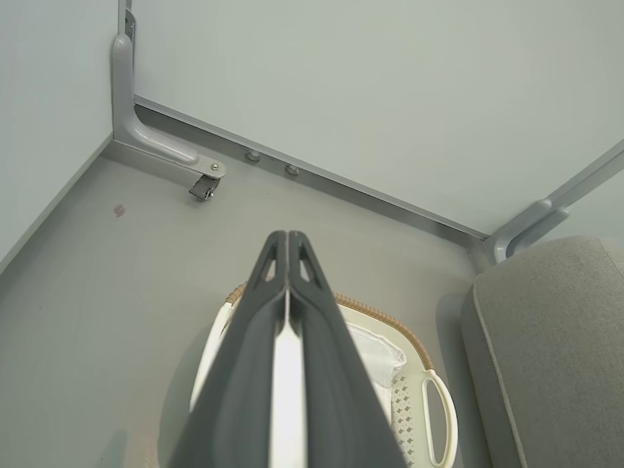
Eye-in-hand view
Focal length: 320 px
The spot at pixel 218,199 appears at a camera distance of 0.65 m.
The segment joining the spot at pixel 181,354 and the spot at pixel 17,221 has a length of 0.27 m.
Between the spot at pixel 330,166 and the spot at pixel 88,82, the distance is 0.48 m.
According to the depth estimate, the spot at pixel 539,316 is 0.51 m from the camera.
